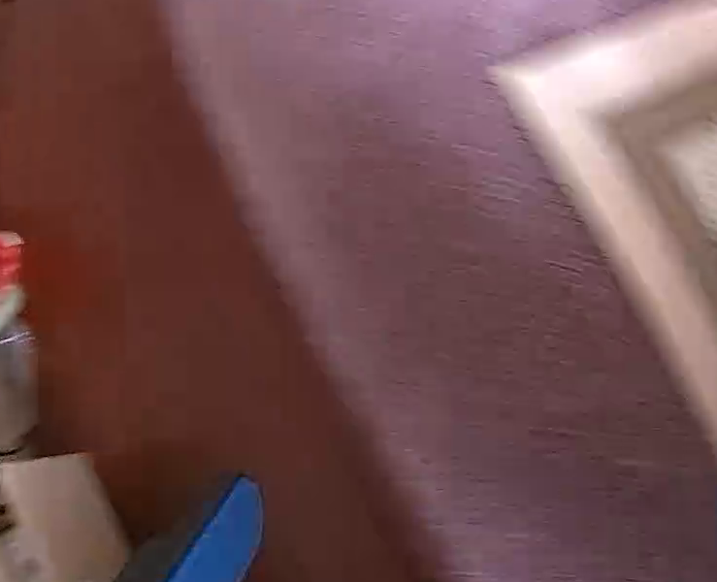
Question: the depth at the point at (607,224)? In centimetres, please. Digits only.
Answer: 18.1

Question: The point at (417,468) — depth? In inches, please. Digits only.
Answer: 6.9

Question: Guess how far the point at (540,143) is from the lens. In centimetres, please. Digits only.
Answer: 18.9

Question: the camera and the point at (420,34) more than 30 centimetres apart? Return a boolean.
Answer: false

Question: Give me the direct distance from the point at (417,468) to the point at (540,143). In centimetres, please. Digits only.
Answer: 11.3

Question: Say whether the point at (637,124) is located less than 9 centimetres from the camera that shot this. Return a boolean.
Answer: false

